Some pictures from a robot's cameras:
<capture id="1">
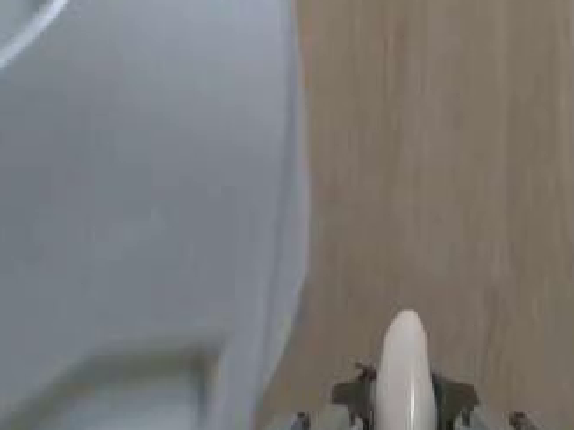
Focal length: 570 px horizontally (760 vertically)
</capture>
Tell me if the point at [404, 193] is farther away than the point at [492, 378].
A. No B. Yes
B. Yes
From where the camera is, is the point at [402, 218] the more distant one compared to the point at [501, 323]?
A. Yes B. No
A. Yes
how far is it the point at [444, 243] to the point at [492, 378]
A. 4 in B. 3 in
A. 4 in
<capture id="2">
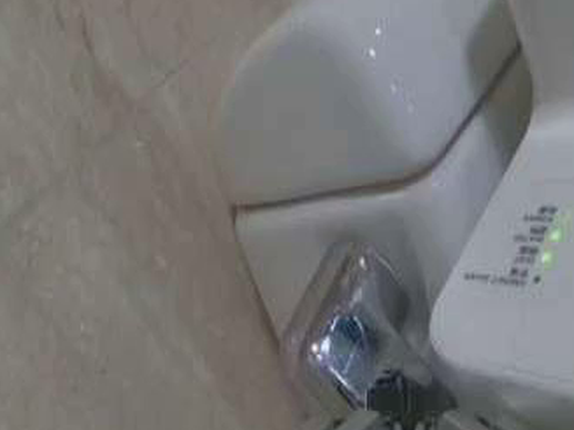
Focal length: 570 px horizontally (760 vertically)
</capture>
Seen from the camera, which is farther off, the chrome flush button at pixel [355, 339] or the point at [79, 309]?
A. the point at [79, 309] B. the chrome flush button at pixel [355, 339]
A. the point at [79, 309]
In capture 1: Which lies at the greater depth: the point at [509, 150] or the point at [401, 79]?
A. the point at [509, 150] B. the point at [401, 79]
B. the point at [401, 79]
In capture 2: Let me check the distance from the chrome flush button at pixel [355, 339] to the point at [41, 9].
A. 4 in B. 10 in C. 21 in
B. 10 in
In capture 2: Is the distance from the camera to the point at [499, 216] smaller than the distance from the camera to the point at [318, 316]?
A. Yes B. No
A. Yes
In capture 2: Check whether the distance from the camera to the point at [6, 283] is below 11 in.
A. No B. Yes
A. No
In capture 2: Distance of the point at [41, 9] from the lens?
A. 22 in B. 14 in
B. 14 in
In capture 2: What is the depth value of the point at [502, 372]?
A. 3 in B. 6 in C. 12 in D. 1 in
B. 6 in
